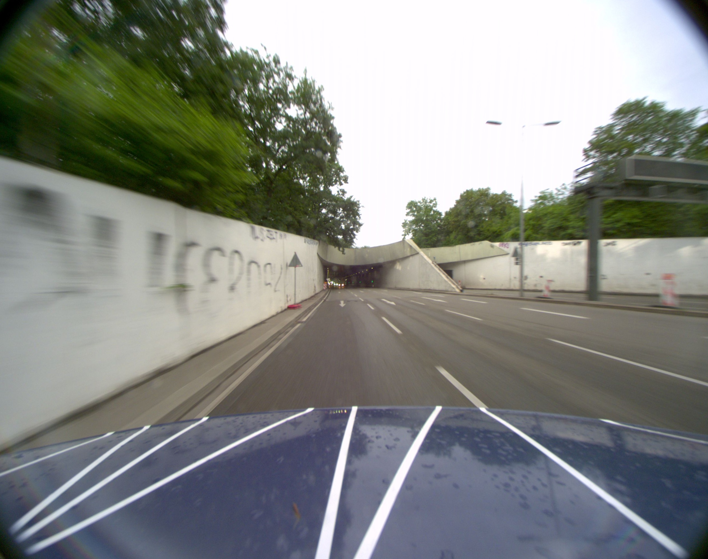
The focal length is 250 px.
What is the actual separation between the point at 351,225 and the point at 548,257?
24372 millimetres

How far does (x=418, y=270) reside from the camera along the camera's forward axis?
33353mm

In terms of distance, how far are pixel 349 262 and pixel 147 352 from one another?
4994cm

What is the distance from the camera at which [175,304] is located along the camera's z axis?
14.3ft

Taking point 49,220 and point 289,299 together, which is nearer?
point 49,220

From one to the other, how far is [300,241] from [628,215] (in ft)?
99.8

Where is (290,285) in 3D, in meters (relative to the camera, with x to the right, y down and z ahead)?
(-3.59, 0.18, 13.76)

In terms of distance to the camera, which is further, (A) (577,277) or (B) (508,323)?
(A) (577,277)

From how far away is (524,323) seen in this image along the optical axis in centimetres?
845

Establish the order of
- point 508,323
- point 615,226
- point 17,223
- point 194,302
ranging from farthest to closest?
point 615,226
point 508,323
point 194,302
point 17,223

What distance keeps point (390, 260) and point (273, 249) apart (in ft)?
117

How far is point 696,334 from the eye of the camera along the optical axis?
6.31 m

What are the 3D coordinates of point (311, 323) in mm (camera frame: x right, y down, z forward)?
(-1749, 1676, 10004)

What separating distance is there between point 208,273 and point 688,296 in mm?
29174

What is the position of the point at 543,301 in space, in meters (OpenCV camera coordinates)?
(10.23, 1.06, 13.52)

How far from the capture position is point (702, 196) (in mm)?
12536

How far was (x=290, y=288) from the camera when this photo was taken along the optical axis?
13.8 metres

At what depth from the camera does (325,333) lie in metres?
8.09

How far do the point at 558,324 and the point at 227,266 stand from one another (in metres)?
10.2

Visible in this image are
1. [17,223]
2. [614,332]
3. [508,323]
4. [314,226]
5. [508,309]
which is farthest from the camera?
[314,226]

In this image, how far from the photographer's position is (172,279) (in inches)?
170

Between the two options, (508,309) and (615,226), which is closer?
(508,309)

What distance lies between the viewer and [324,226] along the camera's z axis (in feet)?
116
